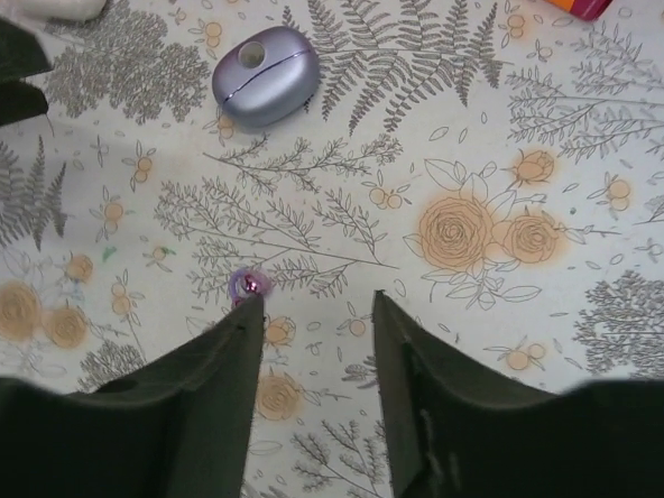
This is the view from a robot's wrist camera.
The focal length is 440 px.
[request] Along the camera's viewing axis, how much farther is pixel (612, 109) than pixel (178, 431) in cm? Tell me briefly.
[reply] 17.6 centimetres.
[request] Is pixel (63, 369) nearer than 20 centimetres to the camera or not? (Y/N)
[reply] N
[request] Find the distance between pixel (138, 54) and pixel (63, 369). [cm] Tell me briefly.
[reply] Estimated: 21.2 centimetres.
[request] Can you tell how far pixel (476, 392) is from the camera in cm? Tell me briefly.
[reply] About 7.2 centimetres from the camera.
[request] What's the camera depth reading for pixel (574, 297) in cm? Tell me briefly.
[reply] 23.9 centimetres from the camera.
[request] What's the range from the camera to pixel (138, 54) in cm? Tell me briefly.
[reply] Around 28.4 centimetres.
[request] Give me the depth of pixel (111, 363). [cm] Tell me briefly.
[reply] Close to 27.7 centimetres.
